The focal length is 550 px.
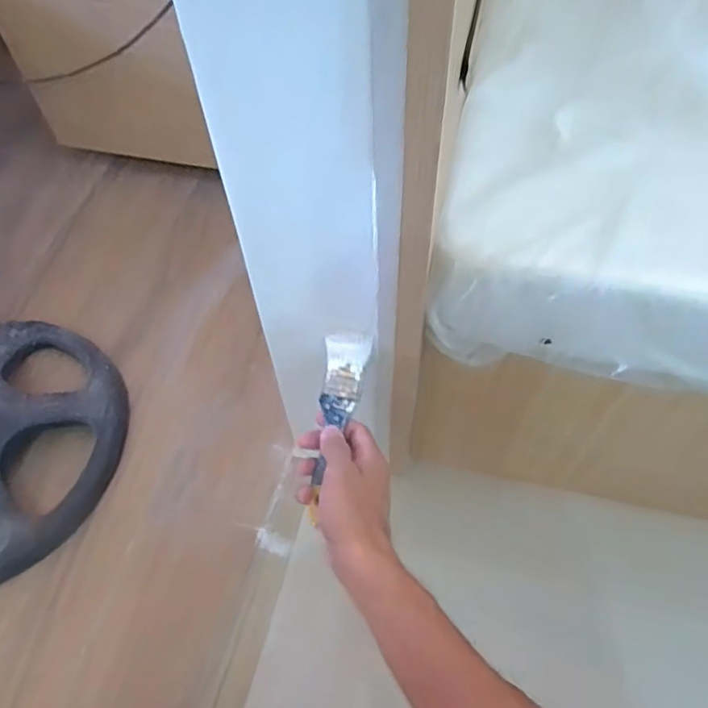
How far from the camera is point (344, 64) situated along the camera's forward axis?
299 mm

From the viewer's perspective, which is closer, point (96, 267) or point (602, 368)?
point (602, 368)

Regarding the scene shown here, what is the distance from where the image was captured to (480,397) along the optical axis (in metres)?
0.597

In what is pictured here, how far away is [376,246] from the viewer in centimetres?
40.4

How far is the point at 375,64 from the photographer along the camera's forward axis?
11.54 inches

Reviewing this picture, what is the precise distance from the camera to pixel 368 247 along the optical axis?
40.9cm

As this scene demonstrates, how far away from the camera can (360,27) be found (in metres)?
0.280

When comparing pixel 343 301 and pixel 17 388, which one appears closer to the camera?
pixel 343 301

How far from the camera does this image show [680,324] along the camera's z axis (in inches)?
16.83

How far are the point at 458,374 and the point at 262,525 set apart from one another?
0.340 meters

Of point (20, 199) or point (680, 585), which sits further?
point (20, 199)

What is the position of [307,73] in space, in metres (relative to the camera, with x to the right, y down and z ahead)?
(-0.026, -0.158, 0.310)

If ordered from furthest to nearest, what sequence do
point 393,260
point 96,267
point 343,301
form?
point 96,267 > point 343,301 > point 393,260

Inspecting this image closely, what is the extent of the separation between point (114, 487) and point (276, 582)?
261 millimetres

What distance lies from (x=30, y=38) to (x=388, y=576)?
102.4cm

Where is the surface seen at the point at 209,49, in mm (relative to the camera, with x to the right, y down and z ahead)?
(-82, -173, 312)

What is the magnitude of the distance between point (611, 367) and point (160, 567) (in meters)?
0.587

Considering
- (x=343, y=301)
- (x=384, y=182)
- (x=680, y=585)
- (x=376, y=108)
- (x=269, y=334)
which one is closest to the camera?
(x=376, y=108)

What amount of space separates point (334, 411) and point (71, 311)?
630 mm

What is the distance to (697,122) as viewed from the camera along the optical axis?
509 mm

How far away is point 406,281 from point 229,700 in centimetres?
51.6

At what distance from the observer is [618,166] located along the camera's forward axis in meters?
0.462

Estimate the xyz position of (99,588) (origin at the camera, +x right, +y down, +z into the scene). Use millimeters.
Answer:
(-318, 293, 686)
